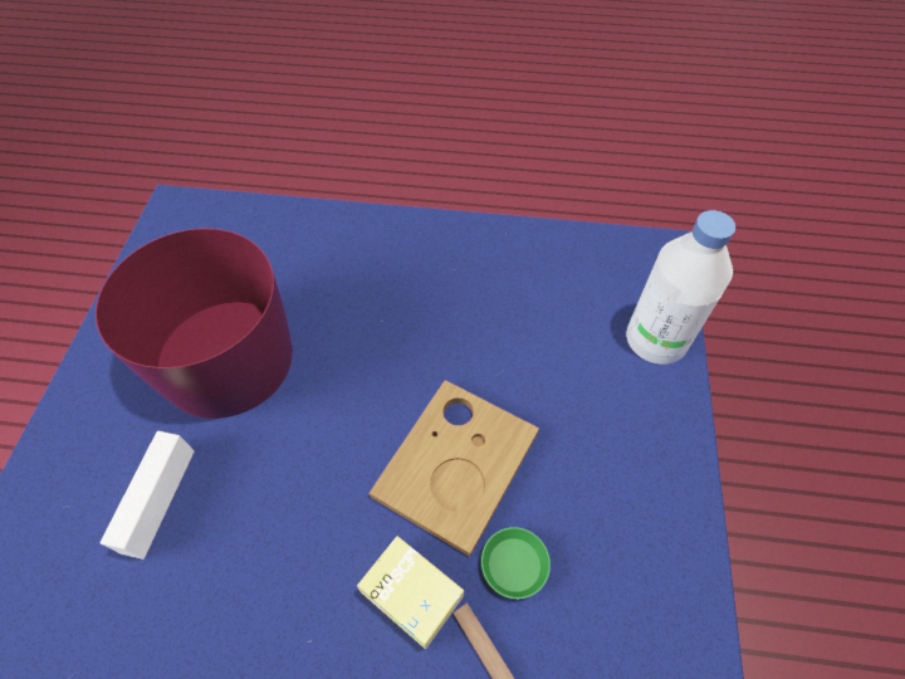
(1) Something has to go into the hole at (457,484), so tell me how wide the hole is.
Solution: Approx. 49 mm.
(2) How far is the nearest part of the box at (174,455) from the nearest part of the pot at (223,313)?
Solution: Approx. 30 mm.
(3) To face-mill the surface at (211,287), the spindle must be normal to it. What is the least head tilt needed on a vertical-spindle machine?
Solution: Approx. 84°.
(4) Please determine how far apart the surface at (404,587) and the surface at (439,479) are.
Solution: Approx. 100 mm.
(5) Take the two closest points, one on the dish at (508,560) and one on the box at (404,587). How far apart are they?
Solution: Approx. 21 mm.
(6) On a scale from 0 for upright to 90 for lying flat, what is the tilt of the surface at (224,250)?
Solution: Approx. 3°.
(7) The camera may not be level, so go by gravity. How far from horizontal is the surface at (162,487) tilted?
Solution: Approx. 89°.
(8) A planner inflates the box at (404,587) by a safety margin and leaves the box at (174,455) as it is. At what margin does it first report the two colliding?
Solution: Approx. 189 mm.
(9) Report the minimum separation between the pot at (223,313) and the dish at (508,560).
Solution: Approx. 250 mm.
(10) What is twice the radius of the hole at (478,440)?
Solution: Approx. 13 mm.
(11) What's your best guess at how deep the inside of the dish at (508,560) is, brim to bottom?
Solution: Approx. 10 mm.
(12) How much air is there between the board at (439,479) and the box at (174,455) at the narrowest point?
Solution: Approx. 174 mm.
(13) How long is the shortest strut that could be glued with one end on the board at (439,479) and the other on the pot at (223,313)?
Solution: Approx. 140 mm.
